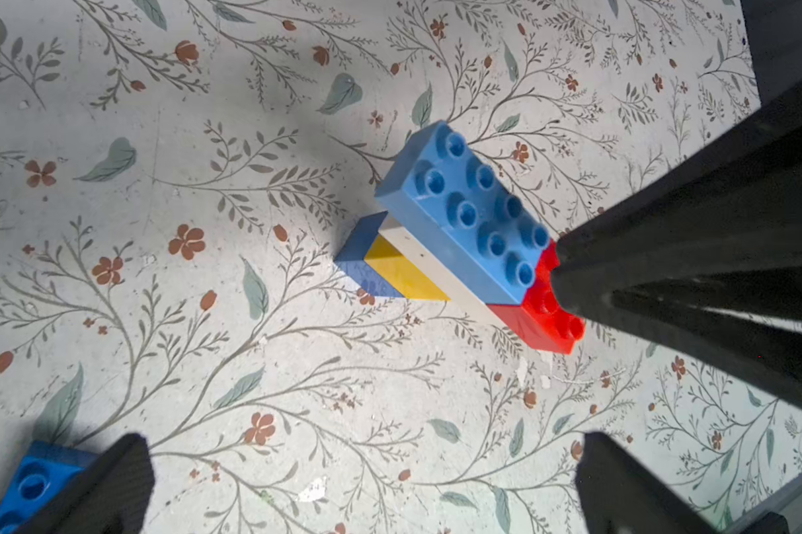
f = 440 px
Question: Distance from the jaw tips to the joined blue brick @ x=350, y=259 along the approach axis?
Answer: 139 mm ahead.

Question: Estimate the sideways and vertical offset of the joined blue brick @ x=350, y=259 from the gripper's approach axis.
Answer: Go 5 mm to the left and 46 mm down.

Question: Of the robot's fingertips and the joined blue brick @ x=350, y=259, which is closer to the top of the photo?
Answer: The joined blue brick @ x=350, y=259 is nearer the top of the photo than the robot's fingertips.

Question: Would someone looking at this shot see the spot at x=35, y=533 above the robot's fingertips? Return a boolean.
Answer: False.

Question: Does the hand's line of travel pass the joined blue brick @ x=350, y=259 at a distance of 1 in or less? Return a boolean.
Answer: False

